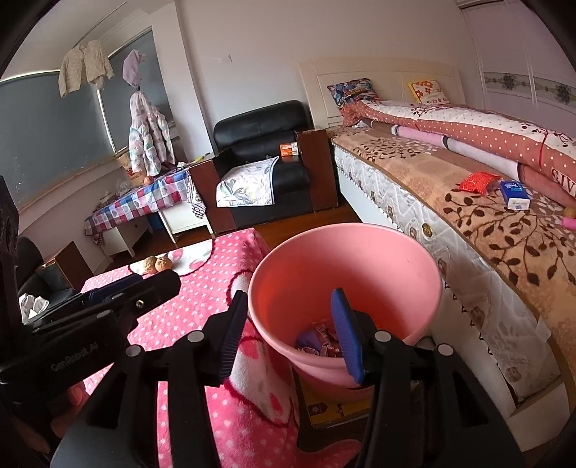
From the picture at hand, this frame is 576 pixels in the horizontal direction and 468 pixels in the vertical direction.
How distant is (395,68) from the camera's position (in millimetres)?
1399

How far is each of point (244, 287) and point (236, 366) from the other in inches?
4.86

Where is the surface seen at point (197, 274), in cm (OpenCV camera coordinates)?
(-16.2, 6.5, 36.5)

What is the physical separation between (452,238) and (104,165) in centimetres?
278.0

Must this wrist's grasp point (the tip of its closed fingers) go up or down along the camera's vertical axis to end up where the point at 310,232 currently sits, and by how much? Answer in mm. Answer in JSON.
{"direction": "up", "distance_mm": 44}

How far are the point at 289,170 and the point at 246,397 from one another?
51.29 inches

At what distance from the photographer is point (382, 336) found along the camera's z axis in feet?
0.243

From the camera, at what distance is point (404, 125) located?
83.3 cm

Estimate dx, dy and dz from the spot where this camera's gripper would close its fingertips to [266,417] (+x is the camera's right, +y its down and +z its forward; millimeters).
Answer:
(-23, 134, 29)

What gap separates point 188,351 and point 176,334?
0.796 feet

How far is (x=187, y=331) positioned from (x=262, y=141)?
65.25 inches

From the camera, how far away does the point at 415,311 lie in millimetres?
250

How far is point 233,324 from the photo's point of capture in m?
0.088

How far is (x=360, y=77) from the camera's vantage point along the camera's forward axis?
4.804ft

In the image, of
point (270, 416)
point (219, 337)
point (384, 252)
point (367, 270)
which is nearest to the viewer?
point (219, 337)

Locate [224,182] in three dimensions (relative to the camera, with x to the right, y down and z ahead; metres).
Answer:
(-0.417, -0.351, 1.353)

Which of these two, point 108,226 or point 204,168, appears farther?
point 108,226

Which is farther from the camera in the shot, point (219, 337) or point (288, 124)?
point (288, 124)

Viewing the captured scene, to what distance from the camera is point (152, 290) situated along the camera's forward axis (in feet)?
0.358

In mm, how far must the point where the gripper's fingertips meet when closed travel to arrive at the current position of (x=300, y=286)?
210

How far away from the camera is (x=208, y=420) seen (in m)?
0.042

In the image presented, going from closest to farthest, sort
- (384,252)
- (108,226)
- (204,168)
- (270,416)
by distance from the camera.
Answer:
(270,416) < (384,252) < (204,168) < (108,226)

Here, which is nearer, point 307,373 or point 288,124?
point 307,373

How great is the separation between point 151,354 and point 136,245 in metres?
2.304

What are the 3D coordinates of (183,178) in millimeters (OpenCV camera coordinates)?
(-710, -401, 1341)

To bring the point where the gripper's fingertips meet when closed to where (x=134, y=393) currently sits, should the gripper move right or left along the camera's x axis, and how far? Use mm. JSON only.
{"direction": "left", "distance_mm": 48}

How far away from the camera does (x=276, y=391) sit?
21.7cm
